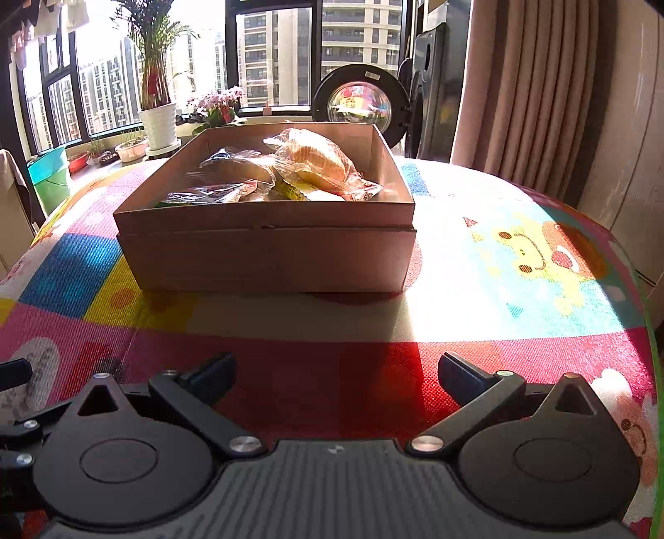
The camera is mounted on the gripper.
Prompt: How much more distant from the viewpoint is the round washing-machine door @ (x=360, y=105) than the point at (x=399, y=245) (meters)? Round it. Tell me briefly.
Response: My estimate is 1.22 m.

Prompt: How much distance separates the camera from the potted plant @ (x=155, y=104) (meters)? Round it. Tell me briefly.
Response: Close to 1.80 m.

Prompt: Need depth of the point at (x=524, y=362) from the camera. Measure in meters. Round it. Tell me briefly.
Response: Its depth is about 0.17 m.

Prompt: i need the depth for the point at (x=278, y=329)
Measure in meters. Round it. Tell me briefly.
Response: It's about 0.20 m away.

